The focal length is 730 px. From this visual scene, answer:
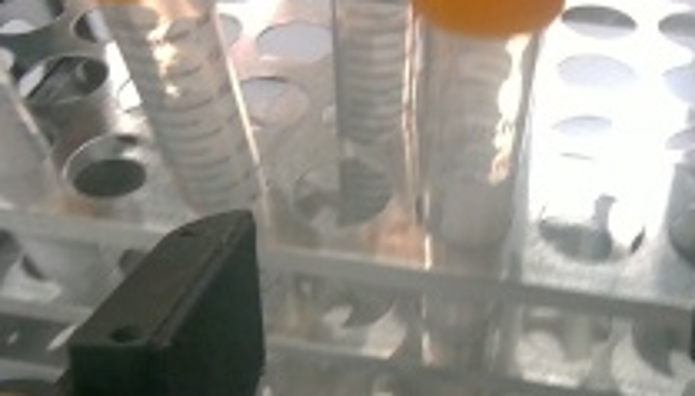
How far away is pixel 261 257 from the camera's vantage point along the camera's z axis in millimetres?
135

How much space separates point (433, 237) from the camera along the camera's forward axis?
5.15 inches

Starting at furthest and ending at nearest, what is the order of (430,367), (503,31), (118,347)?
(430,367) → (503,31) → (118,347)

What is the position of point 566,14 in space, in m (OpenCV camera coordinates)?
(0.056, -0.046, 0.183)

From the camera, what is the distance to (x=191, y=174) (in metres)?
0.134

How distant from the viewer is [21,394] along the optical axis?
0.072 m

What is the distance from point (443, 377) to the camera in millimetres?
146

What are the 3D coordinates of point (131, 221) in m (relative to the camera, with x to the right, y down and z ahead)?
(-0.040, 0.005, 0.140)

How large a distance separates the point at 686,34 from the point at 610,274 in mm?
87

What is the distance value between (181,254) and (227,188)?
0.047m

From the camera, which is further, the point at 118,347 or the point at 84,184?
the point at 84,184

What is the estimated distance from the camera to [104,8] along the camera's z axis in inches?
4.31

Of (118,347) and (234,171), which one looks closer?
(118,347)

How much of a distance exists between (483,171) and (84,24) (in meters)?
0.119

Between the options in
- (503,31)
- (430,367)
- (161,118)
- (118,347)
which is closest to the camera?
(118,347)

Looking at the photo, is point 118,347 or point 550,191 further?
point 550,191

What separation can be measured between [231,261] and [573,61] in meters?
0.107

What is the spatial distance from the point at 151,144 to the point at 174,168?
2.3 centimetres

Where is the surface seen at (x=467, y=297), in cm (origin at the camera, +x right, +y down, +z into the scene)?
(2.2, 1.8, 12.7)

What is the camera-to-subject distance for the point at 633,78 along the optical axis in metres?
0.160

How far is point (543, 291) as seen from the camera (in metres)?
0.122

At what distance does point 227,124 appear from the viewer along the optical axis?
0.423ft

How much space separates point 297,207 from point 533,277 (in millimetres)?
46
